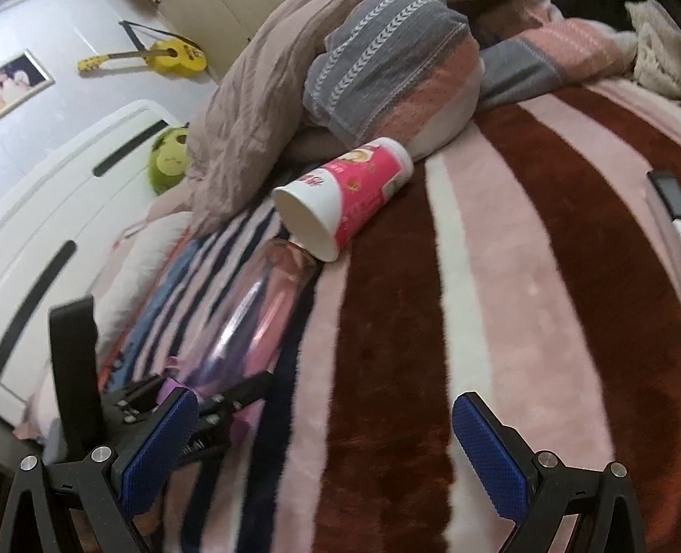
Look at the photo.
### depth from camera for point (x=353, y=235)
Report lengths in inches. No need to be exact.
roughly 11 in

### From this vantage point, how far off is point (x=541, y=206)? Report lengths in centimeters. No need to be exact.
roughly 18 cm

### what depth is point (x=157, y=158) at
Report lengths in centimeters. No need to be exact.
roughly 99 cm

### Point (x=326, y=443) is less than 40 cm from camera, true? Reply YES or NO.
YES

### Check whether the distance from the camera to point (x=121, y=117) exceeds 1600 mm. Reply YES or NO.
NO

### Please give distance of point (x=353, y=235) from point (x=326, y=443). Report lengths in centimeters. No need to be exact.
roughly 18 cm

